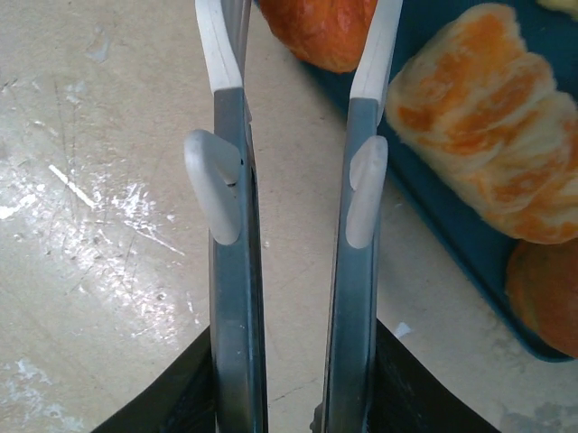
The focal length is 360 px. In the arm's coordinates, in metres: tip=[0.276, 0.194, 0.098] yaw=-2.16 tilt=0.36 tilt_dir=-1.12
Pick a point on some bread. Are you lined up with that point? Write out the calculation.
Bread: pixel (476, 104)
Spot straight below the gripper: (294, 334)
Error right in the picture ≈ 0.080 m
Error up in the picture ≈ 0.066 m
Picture right, in the arm's axes = (cos(yaw), sin(yaw)) = (cos(-2.16), sin(-2.16)) = (-0.556, -0.831)
Picture up, in the arm's axes = (-sin(yaw), cos(yaw)) = (0.831, -0.556)
Move = error right * picture right + error up * picture up = 0.080 * (-0.556, -0.831) + 0.066 * (0.831, -0.556) = (0.010, -0.103) m
Target = tip + move = (0.276, 0.194) + (0.010, -0.103) = (0.286, 0.091) m
Distance to move = sqrt(0.010^2 + (-0.103)^2) = 0.103 m
Lined up (within 0.02 m)? 0.103 >= 0.02, so no
